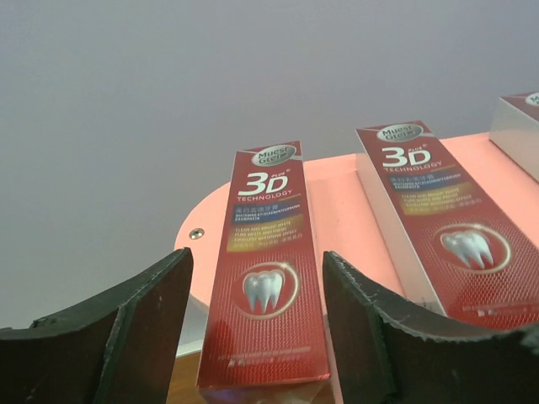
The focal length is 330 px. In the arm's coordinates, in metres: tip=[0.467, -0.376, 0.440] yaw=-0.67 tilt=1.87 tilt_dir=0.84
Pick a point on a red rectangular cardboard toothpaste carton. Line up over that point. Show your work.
Red rectangular cardboard toothpaste carton: at (465, 263)
Where the gripper would land: (264, 287)
Gap right in the picture ≈ 0.095 m
Gap up in the picture ≈ 0.000 m
Picture right, in the arm's axes = (cos(yaw), sin(yaw)) = (cos(-0.67), sin(-0.67)) = (0.784, -0.621)
Picture up, in the arm's axes = (-sin(yaw), cos(yaw)) = (0.621, 0.784)
Move = gap right × picture right + gap up × picture up = 0.095 × (0.784, -0.621) + 0.000 × (0.621, 0.784) = (0.074, -0.059) m
Goal = tip + move = (0.467, -0.376) + (0.074, -0.059) = (0.541, -0.435) m
Distance to move = √(0.074² + (-0.059)²) = 0.095 m
Lined up already (within 0.02 m)? 0.095 ≥ 0.02, so no
